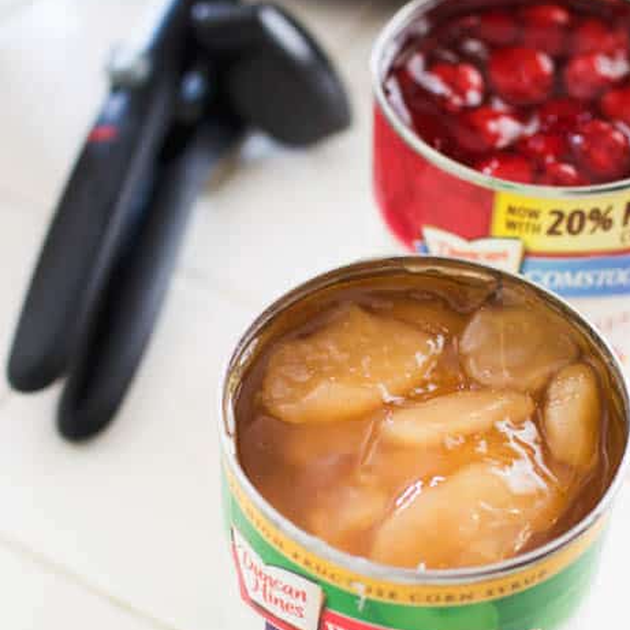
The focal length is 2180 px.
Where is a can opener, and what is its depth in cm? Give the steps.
Position in the image: (160, 182)
Opposite edges: (33, 391), (258, 6)
Size in the image = sqrt((258 - 33)^2 + (391 - 6)^2) = 446 px
Real size ≈ 13.4 cm
Depth = focal length * real size / size in the image = 2180 * 13.4 / 446 = 65.5 cm
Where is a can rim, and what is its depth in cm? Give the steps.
Position in the image: (361, 559)
Opposite edges: (222, 387), (623, 469)
Size in the image = sqrt((623 - 222)^2 + (469 - 387)^2) = 409 px
Real size ≈ 8.6 cm
Depth = focal length * real size / size in the image = 2180 * 8.6 / 409 = 45.8 cm
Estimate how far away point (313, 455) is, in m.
0.488
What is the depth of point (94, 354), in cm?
62.1
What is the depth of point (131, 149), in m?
0.638
